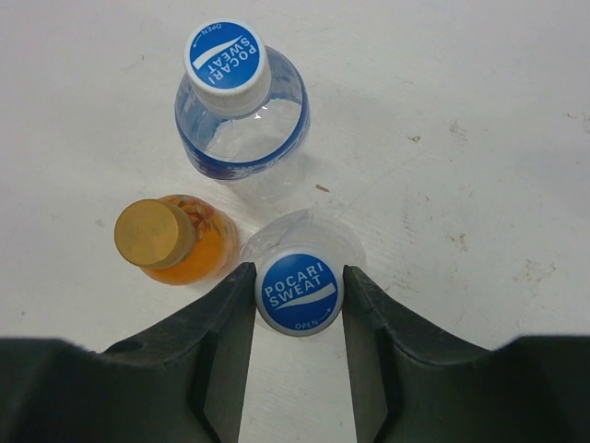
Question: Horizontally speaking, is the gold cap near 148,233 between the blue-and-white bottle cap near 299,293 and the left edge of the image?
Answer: yes

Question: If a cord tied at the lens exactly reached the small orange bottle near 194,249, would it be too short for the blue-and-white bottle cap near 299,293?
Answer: no

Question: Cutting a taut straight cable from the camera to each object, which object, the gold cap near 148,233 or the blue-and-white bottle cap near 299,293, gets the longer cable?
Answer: the gold cap

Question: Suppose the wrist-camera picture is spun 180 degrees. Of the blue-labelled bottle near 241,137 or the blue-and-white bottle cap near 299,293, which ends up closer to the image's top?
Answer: the blue-and-white bottle cap

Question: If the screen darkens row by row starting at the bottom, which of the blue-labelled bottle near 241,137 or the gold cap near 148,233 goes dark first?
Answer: the gold cap

